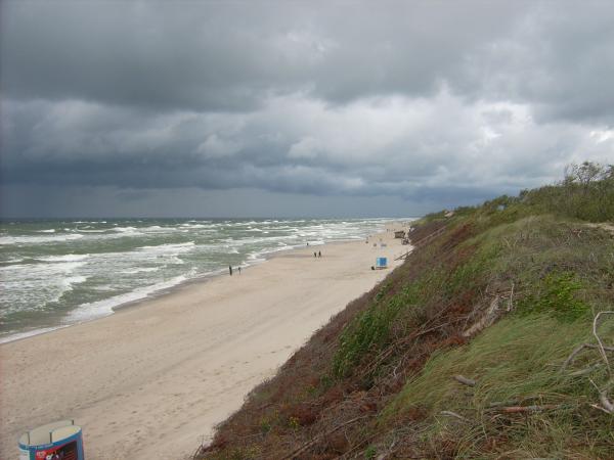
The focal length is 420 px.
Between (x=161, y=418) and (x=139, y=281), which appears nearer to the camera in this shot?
(x=161, y=418)

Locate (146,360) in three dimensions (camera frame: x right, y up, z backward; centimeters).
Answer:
(-524, -427, -1362)

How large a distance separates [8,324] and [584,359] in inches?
836

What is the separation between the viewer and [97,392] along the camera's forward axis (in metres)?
11.4

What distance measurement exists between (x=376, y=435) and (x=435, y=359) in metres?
1.31

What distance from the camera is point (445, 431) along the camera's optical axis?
3072 millimetres

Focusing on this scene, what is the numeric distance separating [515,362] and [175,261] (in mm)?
38095

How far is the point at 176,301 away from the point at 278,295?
547 cm

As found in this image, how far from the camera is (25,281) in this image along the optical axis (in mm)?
27562

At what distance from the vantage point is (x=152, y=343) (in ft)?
50.5

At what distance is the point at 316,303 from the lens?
20.0m

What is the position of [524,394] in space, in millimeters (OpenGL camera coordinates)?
(1673, -1264, -3205)

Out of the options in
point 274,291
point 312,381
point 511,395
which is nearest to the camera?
point 511,395

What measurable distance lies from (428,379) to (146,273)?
30.8 meters

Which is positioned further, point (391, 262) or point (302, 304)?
point (391, 262)

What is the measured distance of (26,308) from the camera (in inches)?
818

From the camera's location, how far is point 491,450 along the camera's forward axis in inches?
109

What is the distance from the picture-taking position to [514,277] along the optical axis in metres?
5.78

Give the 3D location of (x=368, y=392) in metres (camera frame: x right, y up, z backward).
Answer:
(0.78, -2.03, -5.21)

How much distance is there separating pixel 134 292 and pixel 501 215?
67.1 feet

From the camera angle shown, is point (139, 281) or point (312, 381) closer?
point (312, 381)

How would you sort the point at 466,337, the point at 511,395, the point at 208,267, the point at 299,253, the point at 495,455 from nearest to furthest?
1. the point at 495,455
2. the point at 511,395
3. the point at 466,337
4. the point at 208,267
5. the point at 299,253

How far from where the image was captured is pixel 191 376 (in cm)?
1162
